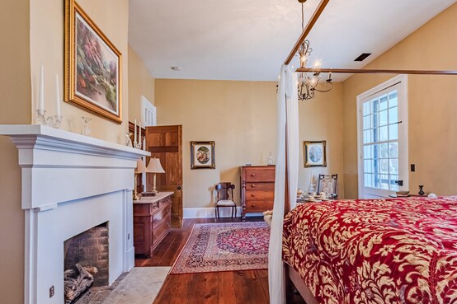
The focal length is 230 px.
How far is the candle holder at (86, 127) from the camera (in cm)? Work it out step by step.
Edges: (86, 116), (85, 135)
Actual span ≈ 15.6 cm
Apparent span = √((86 - 85)² + (135 - 116)²) = 19 px
Distance from the camera = focal length · actual span / apparent span = 230 · 15.6 / 19 = 188.8 cm
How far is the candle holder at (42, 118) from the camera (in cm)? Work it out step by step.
Edges: (41, 109), (41, 125)
Actual span ≈ 9.2 cm
Apparent span = 125 - 109 = 16 px
Distance from the camera = focal length · actual span / apparent span = 230 · 9.2 / 16 = 132.2 cm
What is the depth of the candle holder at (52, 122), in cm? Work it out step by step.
Edges: (45, 121), (61, 121)
Actual span ≈ 10.7 cm
Apparent span = 61 - 45 = 16 px
Distance from the camera = focal length · actual span / apparent span = 230 · 10.7 / 16 = 153.8 cm
